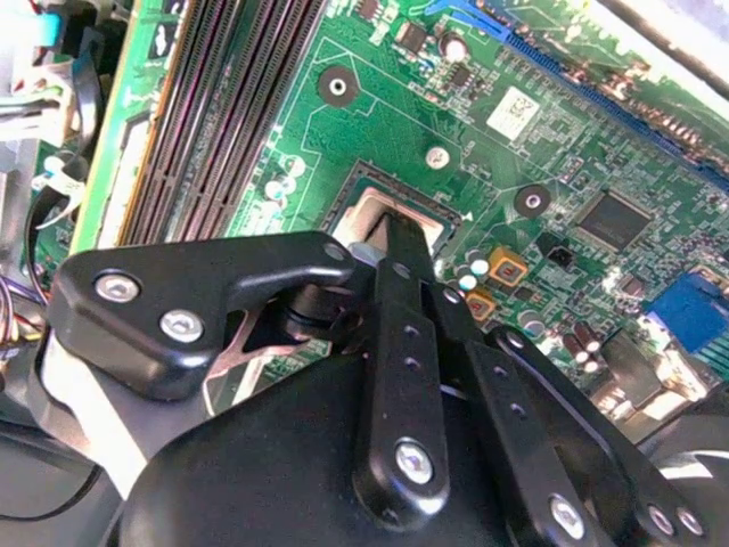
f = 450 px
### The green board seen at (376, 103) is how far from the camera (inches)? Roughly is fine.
Approximately 6 inches.

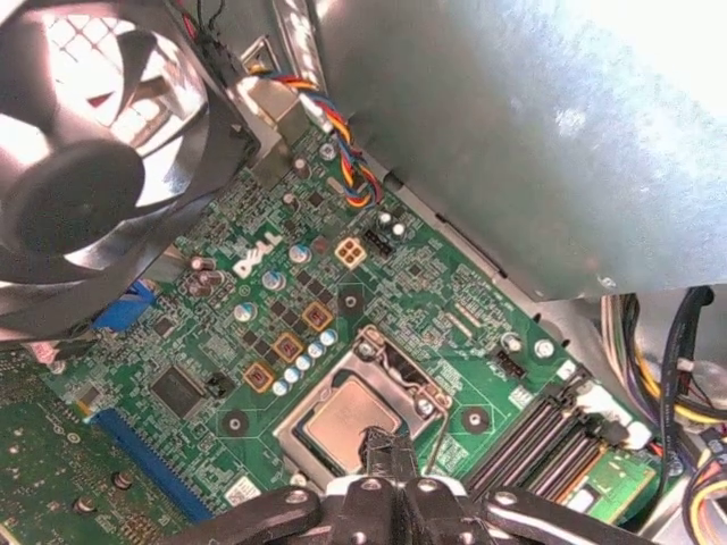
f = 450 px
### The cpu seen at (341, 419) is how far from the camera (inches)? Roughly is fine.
Approximately 8 inches.

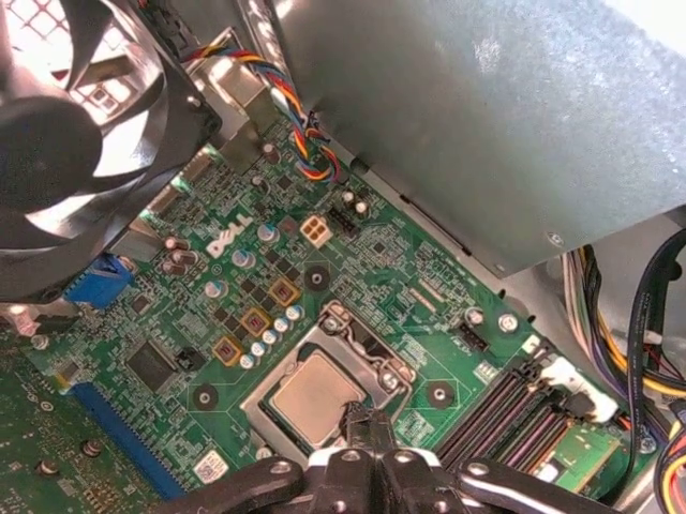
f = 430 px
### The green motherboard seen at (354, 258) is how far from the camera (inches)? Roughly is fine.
Approximately 8 inches.

